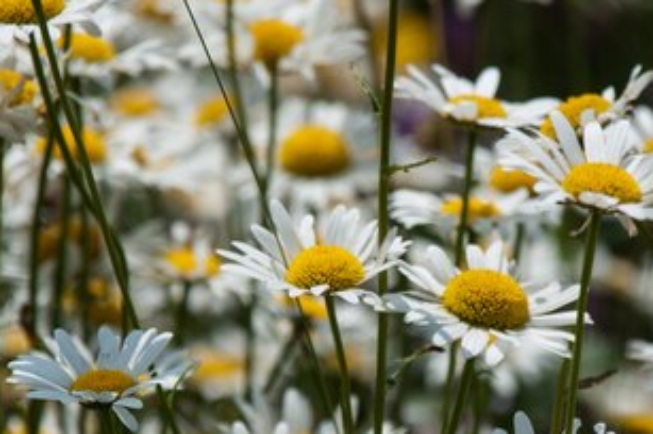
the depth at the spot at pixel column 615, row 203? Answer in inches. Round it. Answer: Approx. 22 inches
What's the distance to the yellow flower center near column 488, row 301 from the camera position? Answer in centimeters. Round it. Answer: Approx. 57 centimeters
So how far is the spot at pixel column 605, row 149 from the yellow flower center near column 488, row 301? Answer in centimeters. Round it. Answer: Approx. 4 centimeters
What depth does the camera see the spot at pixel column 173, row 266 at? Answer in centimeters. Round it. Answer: Approx. 76 centimeters
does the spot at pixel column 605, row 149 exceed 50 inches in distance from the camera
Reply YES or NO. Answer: NO
